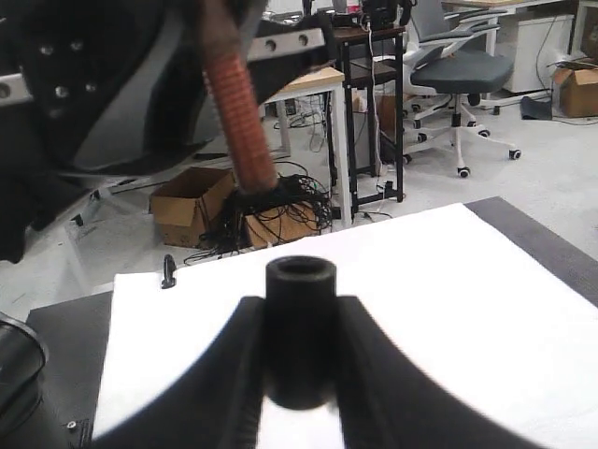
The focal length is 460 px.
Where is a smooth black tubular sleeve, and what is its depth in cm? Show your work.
Location: (299, 282)
Edges: (299, 255), (299, 410)
Span in pixels = 410 − 255 = 155 px
Actual span ≈ 3.6 cm
Depth = focal length × actual span / span in pixels = 460 × 3.6 / 155 = 10.7 cm
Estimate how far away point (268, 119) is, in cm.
358.0
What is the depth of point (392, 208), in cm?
223.5
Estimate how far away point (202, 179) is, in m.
2.299
